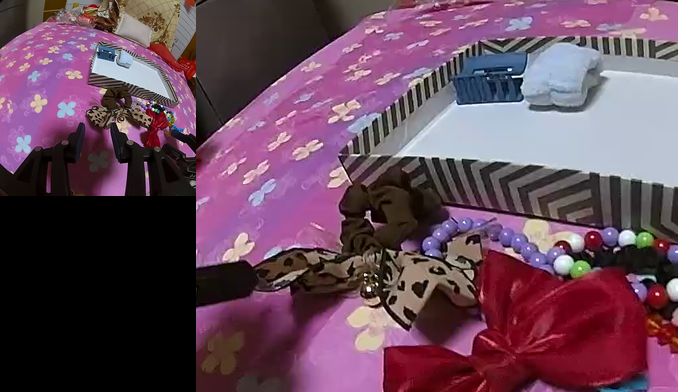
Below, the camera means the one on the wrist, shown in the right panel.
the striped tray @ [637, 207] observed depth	0.18 m
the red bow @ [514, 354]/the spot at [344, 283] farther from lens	the spot at [344, 283]
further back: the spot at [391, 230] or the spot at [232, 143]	the spot at [232, 143]
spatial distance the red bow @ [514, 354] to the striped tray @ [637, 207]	0.09 m
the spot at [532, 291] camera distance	0.16 m
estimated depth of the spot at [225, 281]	0.17 m
